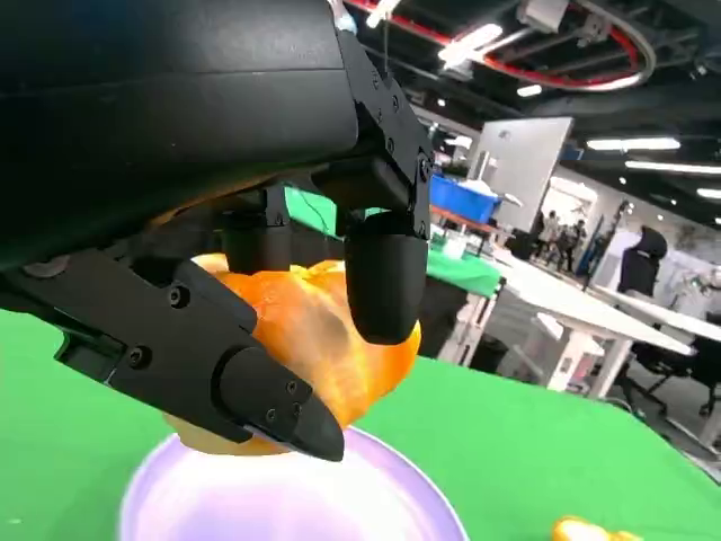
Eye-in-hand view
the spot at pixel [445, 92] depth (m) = 6.2
